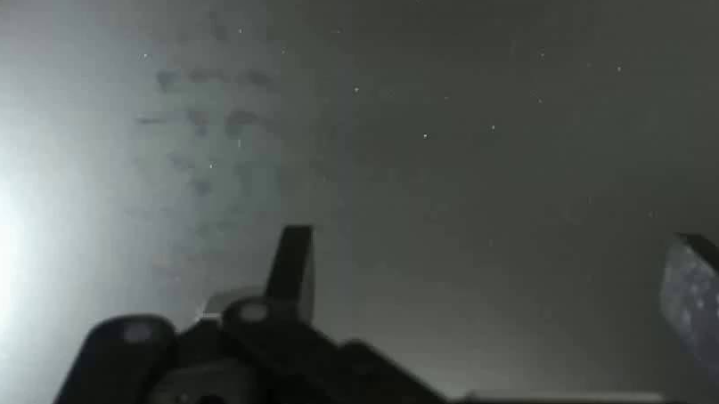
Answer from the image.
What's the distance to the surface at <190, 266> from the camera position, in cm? 52.5 cm.
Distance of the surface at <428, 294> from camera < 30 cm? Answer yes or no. No.
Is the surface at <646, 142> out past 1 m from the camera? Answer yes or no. No.
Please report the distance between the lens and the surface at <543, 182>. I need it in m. 0.467 m.
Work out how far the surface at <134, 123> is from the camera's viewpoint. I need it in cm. 45.5 cm.
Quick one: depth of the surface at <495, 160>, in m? 0.458 m.
